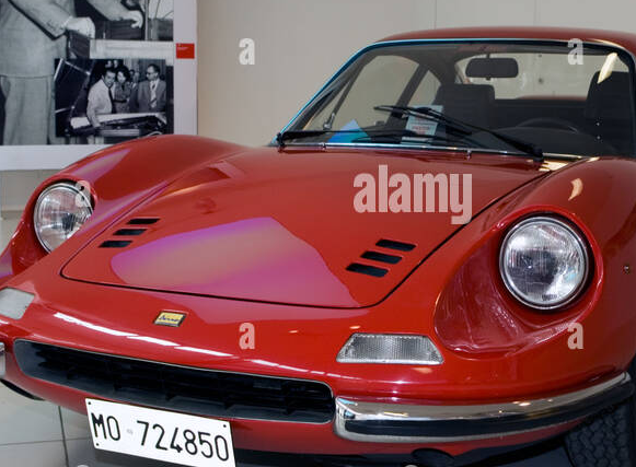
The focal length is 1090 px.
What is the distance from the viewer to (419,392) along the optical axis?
1.98 metres

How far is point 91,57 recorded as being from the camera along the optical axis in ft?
23.7

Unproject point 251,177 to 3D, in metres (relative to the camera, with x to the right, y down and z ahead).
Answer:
(-0.17, -0.14, 2.76)

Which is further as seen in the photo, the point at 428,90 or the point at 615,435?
the point at 428,90

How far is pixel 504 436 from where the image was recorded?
2010mm

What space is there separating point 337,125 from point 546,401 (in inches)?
54.4

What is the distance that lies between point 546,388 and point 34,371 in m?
1.06

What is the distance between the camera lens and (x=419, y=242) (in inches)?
88.9

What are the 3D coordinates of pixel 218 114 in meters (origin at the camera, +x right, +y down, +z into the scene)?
(-0.75, -0.91, 8.40)

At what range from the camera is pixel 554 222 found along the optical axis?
2.19m

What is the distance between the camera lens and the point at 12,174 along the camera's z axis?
25.7 feet

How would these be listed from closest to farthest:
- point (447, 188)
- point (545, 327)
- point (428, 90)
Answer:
point (545, 327) < point (447, 188) < point (428, 90)

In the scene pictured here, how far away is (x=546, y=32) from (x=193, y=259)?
1.46m

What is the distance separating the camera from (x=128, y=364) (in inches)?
85.9

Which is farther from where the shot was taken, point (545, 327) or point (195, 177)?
point (195, 177)

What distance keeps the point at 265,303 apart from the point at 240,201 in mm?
485

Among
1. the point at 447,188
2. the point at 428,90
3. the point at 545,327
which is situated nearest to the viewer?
the point at 545,327

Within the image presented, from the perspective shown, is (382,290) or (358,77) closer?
(382,290)

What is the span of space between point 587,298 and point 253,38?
6485mm

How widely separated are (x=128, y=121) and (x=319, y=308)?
5.41 m

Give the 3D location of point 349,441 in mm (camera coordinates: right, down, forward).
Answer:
(60, 387, 2020)

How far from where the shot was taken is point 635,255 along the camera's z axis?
7.42ft

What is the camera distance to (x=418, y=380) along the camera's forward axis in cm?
199
